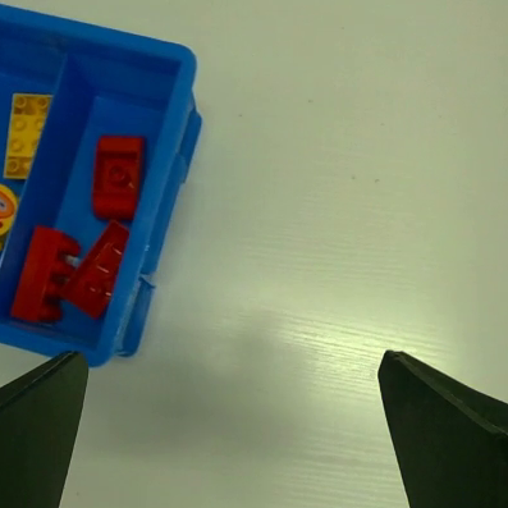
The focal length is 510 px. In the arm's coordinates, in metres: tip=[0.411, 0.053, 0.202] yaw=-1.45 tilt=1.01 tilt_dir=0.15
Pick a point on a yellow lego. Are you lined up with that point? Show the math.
Yellow lego: at (28, 115)
Where the gripper would land if lowered straight down: (248, 365)
Offset right in the image ≈ -0.157 m
Offset up in the image ≈ 0.177 m
Image right, in the arm's axes = (cos(yaw), sin(yaw)) = (cos(-1.45), sin(-1.45)) = (0.121, -0.993)
Image up, in the arm's axes = (-sin(yaw), cos(yaw)) = (0.993, 0.121)
Move = offset right × image right + offset up × image up = -0.157 × (0.121, -0.993) + 0.177 × (0.993, 0.121) = (0.157, 0.177) m
Goal = tip + move = (0.411, 0.053) + (0.157, 0.177) = (0.568, 0.230) m
Length of the move = √(0.157² + 0.177²) = 0.237 m
Lined up (within 0.02 m)? 0.237 ≥ 0.02, so no
